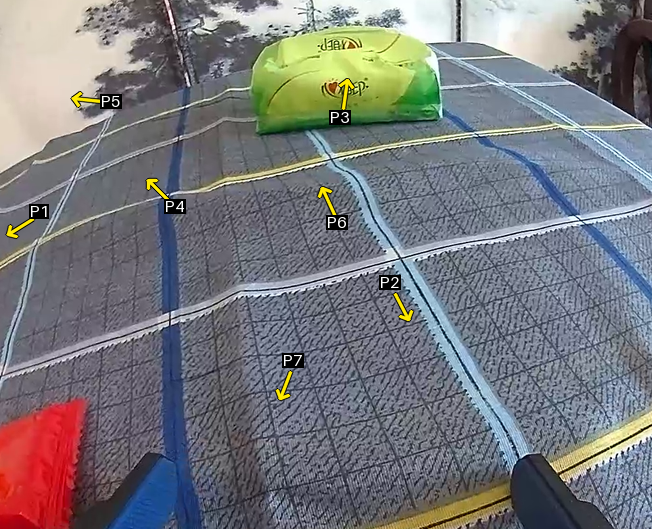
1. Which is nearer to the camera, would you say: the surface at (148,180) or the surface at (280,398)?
The surface at (280,398)
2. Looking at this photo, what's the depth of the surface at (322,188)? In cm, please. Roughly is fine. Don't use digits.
Twenty-three centimetres
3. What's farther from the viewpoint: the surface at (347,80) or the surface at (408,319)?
The surface at (347,80)
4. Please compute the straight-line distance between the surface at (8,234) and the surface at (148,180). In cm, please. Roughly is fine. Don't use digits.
Fourteen centimetres
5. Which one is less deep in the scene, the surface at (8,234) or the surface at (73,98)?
The surface at (8,234)
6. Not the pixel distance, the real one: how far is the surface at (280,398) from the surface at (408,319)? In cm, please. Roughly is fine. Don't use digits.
Six centimetres
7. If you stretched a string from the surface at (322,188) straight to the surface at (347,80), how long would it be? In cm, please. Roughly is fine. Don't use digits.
Ten centimetres
